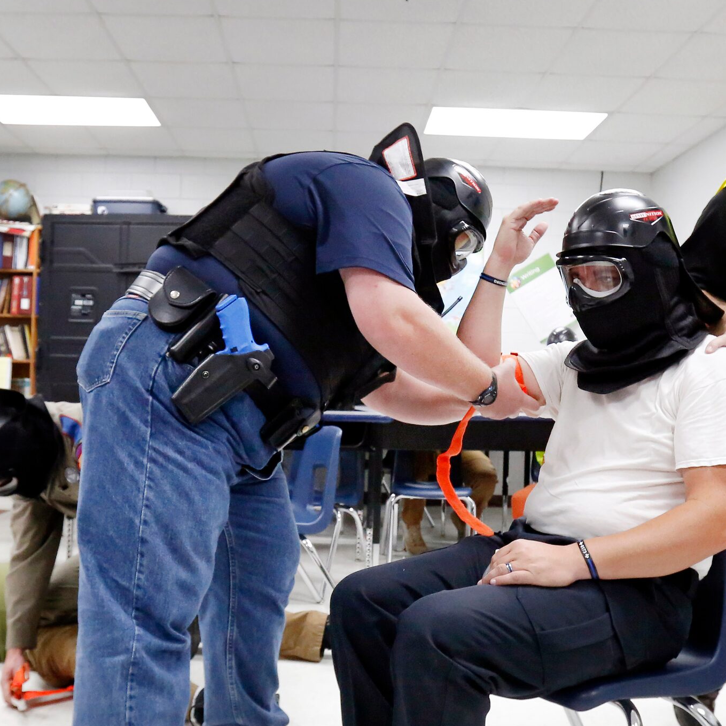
[request] From the navy blue trousers @ (453, 679), how far is the navy blue shirt sleeve @ (347, 213)?
[A] 0.22m
[B] 0.71m
[C] 0.12m
[D] 0.39m
[reply] B
[request] Looking at this photo, what's the depth of the navy blue shirt sleeve @ (347, 213)?
[A] 1.51m
[B] 0.43m
[C] 0.81m
[D] 2.82m
[reply] A
[request] Is the camera closer to the surface at (524, 659) than to the surface at (444, 190)?
[A] Yes
[B] No
[reply] A
[request] how far away is the navy blue trousers from the camera in this shot
[A] 1.46m
[B] 2.97m
[reply] A
[request] Need depth of the surface at (426, 335) from the camera.
[A] 1.54m
[B] 4.03m
[C] 2.49m
[reply] A
[request] At what distance from the camera does the surface at (281, 358) appear?
[A] 6.27m
[B] 3.15m
[C] 1.58m
[reply] C
